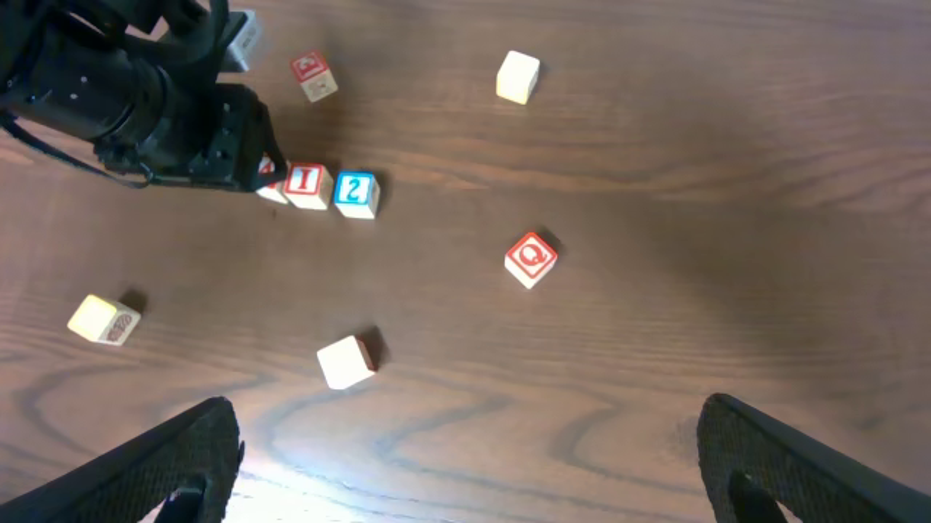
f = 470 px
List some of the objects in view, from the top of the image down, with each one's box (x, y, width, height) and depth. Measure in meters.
- white letter block: [498, 51, 42, 54], 0.421 m
- white letter block: [291, 51, 46, 52], 0.436 m
- white letter block: [335, 171, 45, 48], 0.397 m
- white letter block: [505, 232, 52, 57], 0.373 m
- white letter block: [67, 295, 74, 51], 0.377 m
- white letter block: [317, 336, 58, 53], 0.358 m

